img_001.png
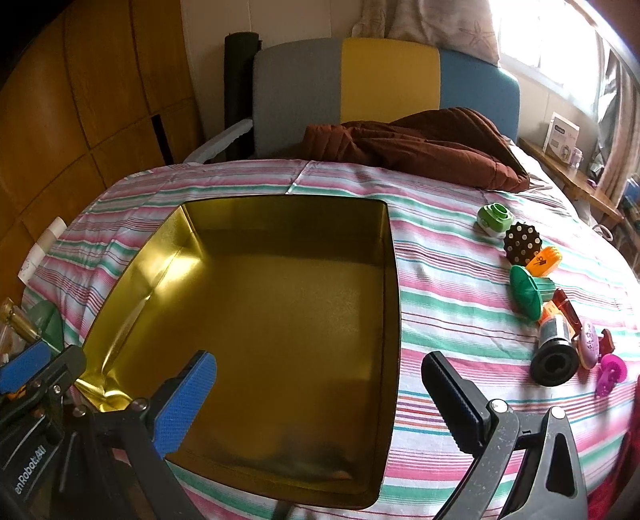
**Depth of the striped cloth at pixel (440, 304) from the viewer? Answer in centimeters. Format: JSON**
{"estimate_cm": 22.8}

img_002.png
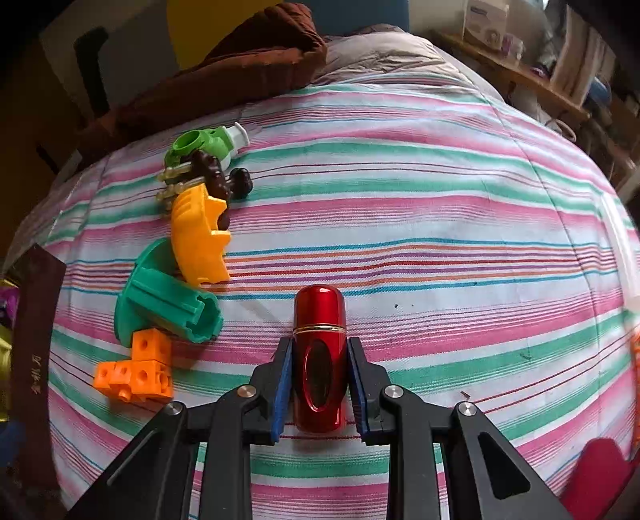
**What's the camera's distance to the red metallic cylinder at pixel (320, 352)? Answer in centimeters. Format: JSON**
{"estimate_cm": 10.6}

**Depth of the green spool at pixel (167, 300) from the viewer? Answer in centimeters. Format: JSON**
{"estimate_cm": 11.0}

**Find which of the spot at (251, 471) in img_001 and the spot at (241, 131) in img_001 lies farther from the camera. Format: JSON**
{"estimate": "spot at (241, 131) in img_001"}

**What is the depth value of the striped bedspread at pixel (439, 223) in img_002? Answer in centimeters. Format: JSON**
{"estimate_cm": 15.2}

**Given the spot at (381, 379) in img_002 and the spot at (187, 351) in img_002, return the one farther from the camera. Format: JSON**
{"estimate": "spot at (187, 351) in img_002"}

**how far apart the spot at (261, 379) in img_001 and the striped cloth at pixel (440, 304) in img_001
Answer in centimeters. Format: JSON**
{"estimate_cm": 18.6}

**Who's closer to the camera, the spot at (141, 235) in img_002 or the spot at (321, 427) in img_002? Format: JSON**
{"estimate": "spot at (321, 427) in img_002"}

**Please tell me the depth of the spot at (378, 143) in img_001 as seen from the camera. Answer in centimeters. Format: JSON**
{"estimate_cm": 41.9}

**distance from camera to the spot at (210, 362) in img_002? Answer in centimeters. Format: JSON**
{"estimate_cm": 12.8}

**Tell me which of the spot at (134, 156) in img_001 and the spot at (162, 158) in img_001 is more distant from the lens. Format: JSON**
{"estimate": "spot at (162, 158) in img_001"}

